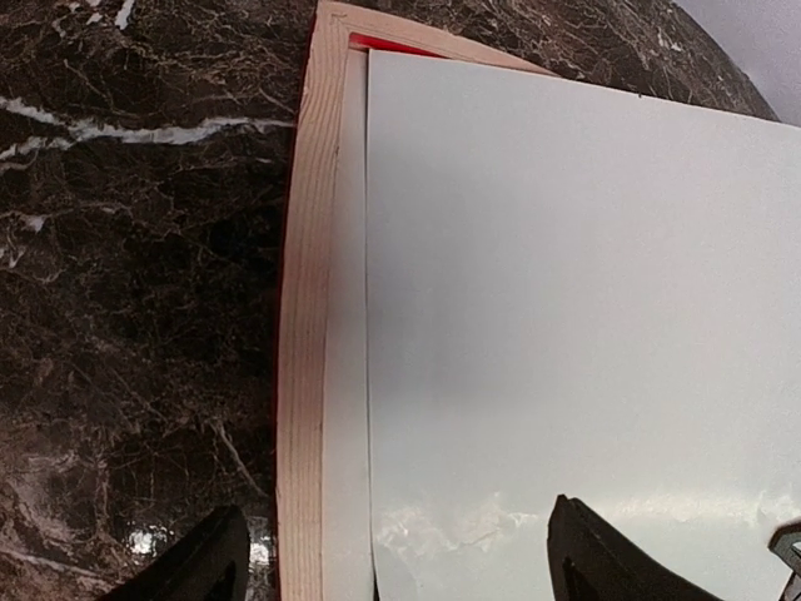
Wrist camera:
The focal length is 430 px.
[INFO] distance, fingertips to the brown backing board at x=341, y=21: 17.7 centimetres
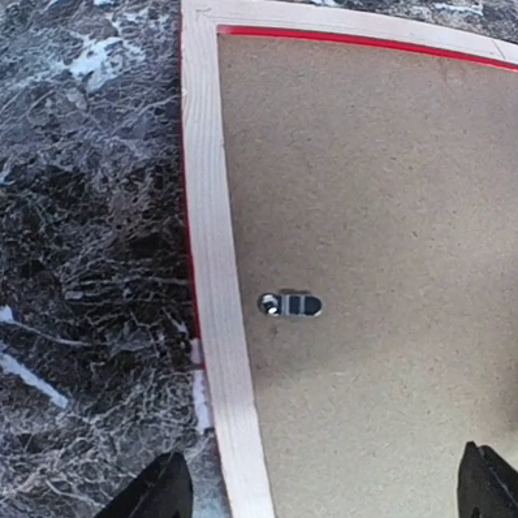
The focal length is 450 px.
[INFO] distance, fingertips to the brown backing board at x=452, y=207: 14.3 centimetres
